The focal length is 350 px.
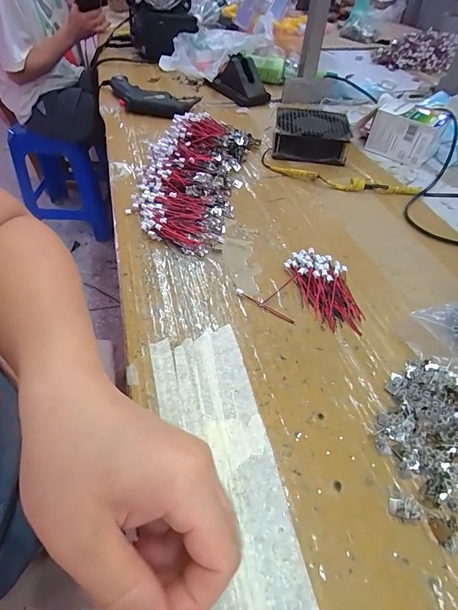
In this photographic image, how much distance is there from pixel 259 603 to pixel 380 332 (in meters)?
0.225

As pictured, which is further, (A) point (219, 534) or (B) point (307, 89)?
(B) point (307, 89)

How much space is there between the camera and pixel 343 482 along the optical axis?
23.2cm

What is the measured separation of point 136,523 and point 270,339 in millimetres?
189

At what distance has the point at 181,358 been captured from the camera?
29.0 cm

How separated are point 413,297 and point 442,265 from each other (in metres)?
0.084

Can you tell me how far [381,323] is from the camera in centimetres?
32.8

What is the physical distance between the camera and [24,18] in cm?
100.0

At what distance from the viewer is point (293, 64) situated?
2.521 ft

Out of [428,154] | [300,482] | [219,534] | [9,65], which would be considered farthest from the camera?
[9,65]

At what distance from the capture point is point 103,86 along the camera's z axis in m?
0.706

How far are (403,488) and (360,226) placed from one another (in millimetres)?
300

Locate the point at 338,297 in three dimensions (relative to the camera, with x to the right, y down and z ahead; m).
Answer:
(0.107, -0.007, 0.340)

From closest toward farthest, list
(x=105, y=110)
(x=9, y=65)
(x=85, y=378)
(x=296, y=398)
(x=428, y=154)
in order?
(x=85, y=378), (x=296, y=398), (x=428, y=154), (x=105, y=110), (x=9, y=65)

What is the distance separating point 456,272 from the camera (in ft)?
1.265

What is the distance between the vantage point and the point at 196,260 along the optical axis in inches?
14.79

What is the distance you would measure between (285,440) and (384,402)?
0.284ft

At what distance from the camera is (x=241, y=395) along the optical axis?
272 millimetres

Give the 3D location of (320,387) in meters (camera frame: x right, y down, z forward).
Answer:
(0.074, 0.066, 0.280)

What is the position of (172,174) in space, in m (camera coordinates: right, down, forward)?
(-0.073, -0.169, 0.452)

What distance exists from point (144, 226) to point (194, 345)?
0.169 metres

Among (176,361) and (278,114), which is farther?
(278,114)

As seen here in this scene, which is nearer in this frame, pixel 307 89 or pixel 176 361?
pixel 176 361
